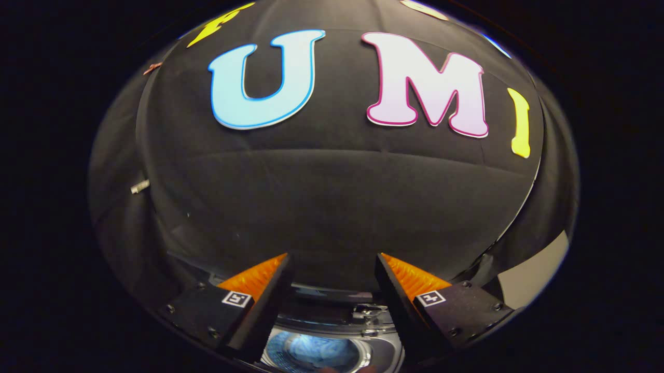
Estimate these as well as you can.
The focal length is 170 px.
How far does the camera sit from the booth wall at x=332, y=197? 42.9 centimetres
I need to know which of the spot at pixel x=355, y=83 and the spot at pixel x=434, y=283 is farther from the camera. the spot at pixel x=355, y=83
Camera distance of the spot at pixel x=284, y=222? 48.5 centimetres
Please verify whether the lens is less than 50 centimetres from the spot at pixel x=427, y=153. yes
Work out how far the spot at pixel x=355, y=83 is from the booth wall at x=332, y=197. 31.5 centimetres
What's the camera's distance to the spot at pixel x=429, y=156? 35.4 centimetres
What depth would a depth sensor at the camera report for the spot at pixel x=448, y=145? 33.3 centimetres
